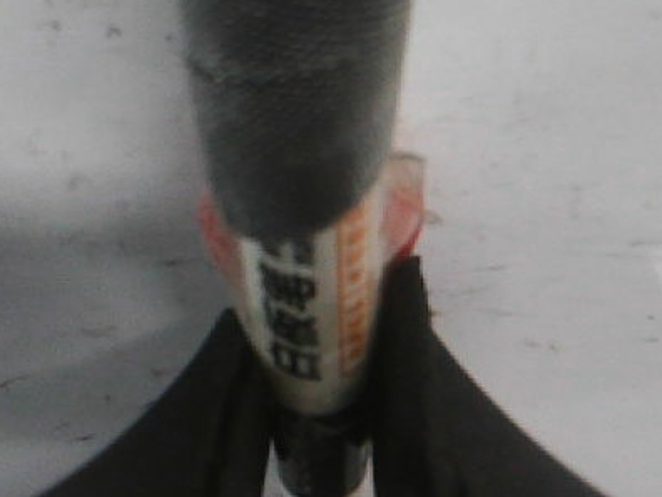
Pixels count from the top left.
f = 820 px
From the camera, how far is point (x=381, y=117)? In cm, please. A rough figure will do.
The distance from the camera to point (x=381, y=117) is 9 cm.
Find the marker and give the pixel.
(x=300, y=67)
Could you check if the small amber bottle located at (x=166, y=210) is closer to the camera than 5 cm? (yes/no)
No small amber bottle in view, so I can't say.
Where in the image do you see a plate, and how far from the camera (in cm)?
I can't tell, because I don't see any plate.
